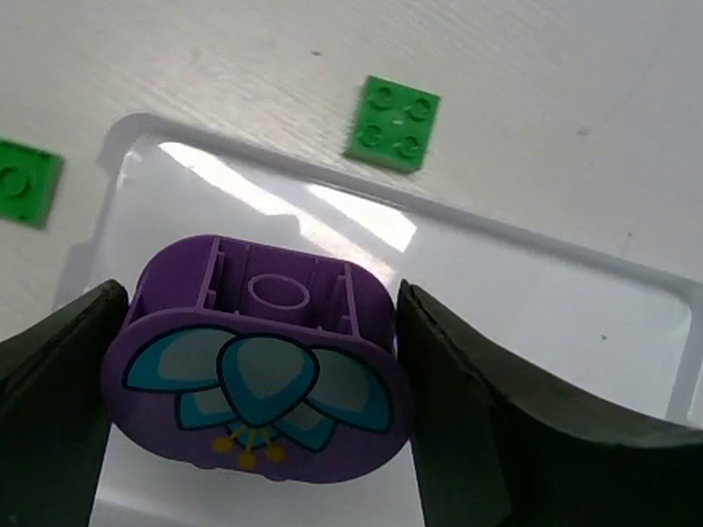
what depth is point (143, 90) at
Looks like 25.9 cm.
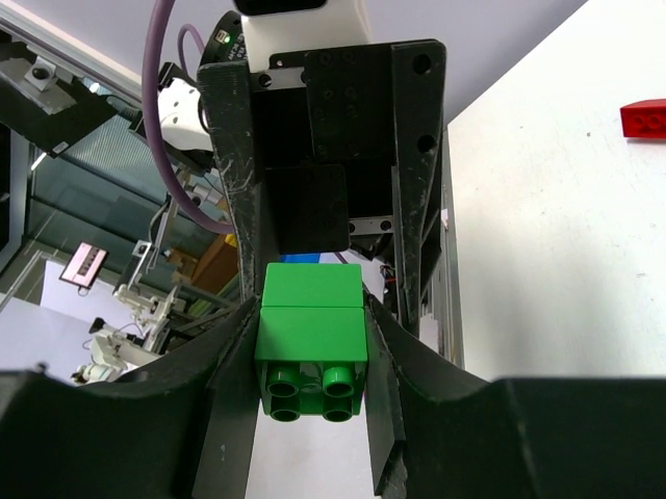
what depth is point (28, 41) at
Looks like 79.5 cm.
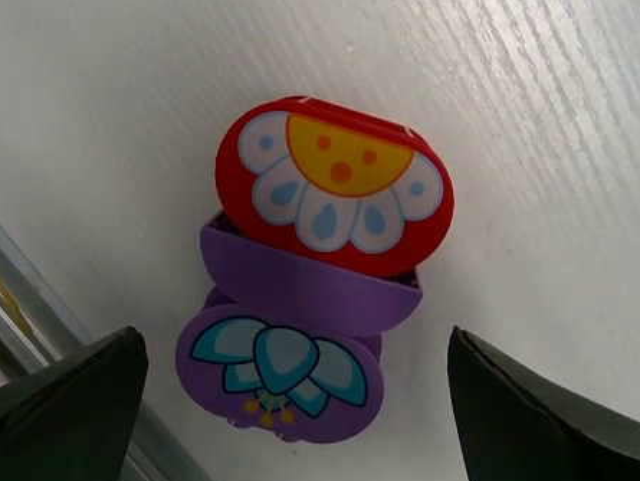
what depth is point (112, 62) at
Looks like 17.5 cm.
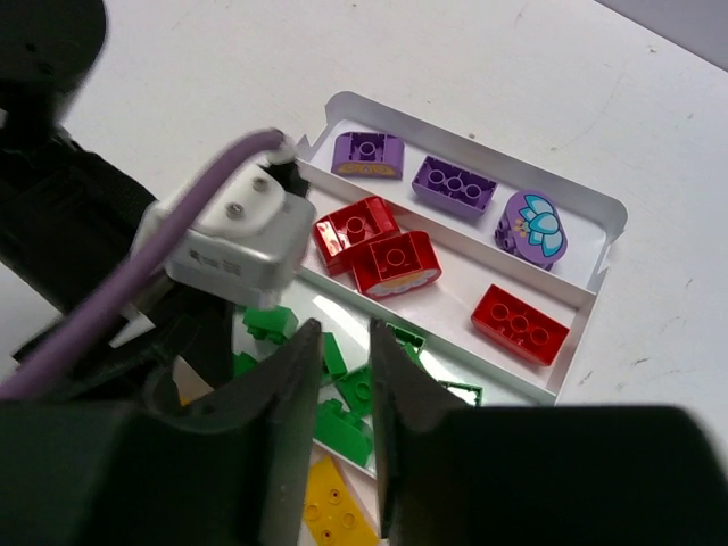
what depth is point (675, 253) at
Looks like 35.9 cm.
